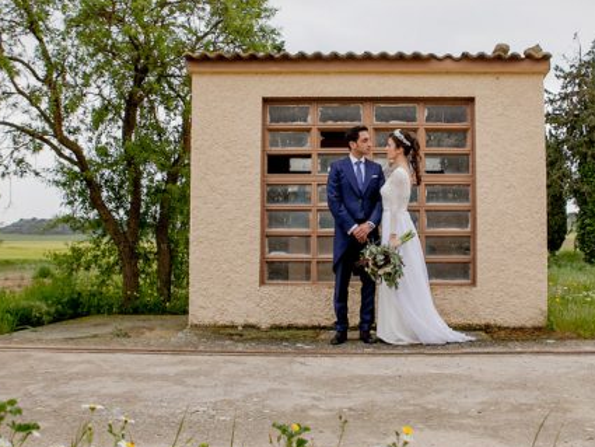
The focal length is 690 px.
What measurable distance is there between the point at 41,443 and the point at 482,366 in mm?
3141

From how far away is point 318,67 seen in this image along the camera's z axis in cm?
723

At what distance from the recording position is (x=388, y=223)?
6.73 metres

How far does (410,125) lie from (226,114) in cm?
196

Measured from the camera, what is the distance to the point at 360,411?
396 centimetres

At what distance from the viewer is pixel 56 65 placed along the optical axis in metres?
9.42

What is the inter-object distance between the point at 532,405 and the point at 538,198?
133 inches

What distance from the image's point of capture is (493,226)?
6996 millimetres

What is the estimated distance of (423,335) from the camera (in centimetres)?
645

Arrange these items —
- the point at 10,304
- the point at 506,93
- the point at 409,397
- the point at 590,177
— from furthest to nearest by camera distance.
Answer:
the point at 590,177 → the point at 10,304 → the point at 506,93 → the point at 409,397

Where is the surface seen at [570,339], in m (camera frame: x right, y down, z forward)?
(2.57, 1.10, 6.43)

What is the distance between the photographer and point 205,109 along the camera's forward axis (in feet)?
24.1

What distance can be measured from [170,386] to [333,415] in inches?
52.2

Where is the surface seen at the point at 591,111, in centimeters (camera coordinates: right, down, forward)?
(1067, -406, 2428)

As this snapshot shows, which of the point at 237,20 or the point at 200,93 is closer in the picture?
the point at 200,93

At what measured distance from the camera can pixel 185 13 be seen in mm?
9594

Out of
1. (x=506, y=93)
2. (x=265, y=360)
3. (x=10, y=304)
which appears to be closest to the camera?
(x=265, y=360)

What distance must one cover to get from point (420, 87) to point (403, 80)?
0.19 metres

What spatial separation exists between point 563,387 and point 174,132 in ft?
21.8

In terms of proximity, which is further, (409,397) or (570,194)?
(570,194)

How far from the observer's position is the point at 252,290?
7270mm

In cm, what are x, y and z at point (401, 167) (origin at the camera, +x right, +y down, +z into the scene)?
(101, -54, 667)
